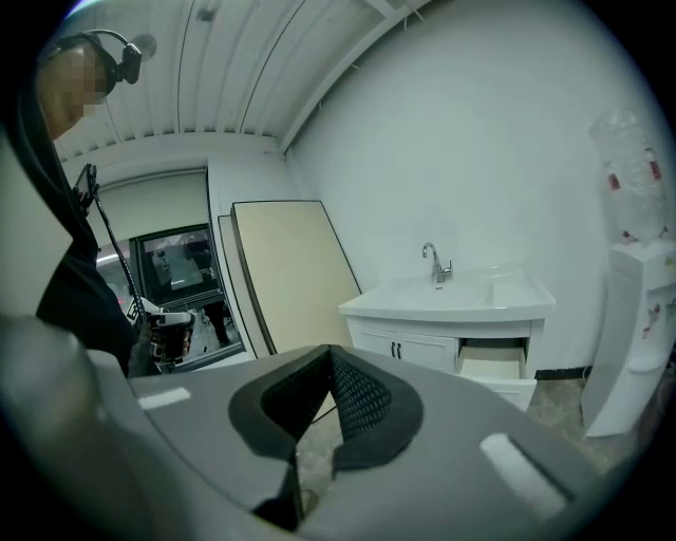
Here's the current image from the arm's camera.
Looking at this photo, is the surface at 218,271 farther from the camera than the surface at 379,338?
A: Yes
B: No
A

Distance of the surface at 337,329 from the lens?
A: 63 cm
B: 259 cm
C: 128 cm
D: 31 cm
C

200 cm — is the surface at 261,352 closer than that to the camera?
A: No
B: Yes
B

More than 90 cm between the camera and the surface at 330,315?
A: Yes
B: No
A

Order the surface at 250,162 and the surface at 481,239 by distance to the camera: which is closest?
A: the surface at 481,239
B: the surface at 250,162
A

